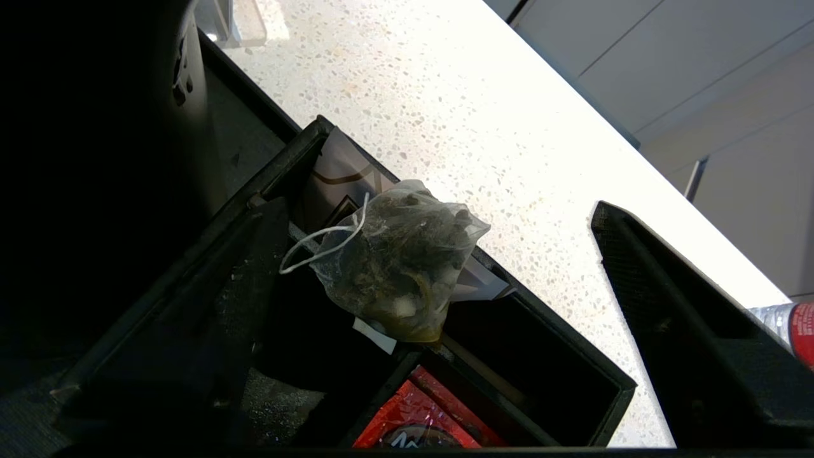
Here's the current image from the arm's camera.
1. Is the tea bag at pixel [397, 261] too wide for the robot's fingers, which open to 0.6 inches?
1. Yes
2. No
1
2. For a robot that picked up the black organizer box at pixel [615, 390], which way would it carry it to reach the red packet, left or right in the frame?
1. right
2. left
2
3. Seen from the wrist camera, is moving the tea bag at pixel [397, 261] toward the black organizer box at pixel [615, 390] a move to the right or to the left?
1. left
2. right
2
4. From the tea bag at pixel [397, 261], is the red packet down or up in the frame?
1. down
2. up
1
5. In image coordinates, must the black organizer box at pixel [615, 390] move up or down to reach the tea bag at pixel [397, 261]?
1. down
2. up
2
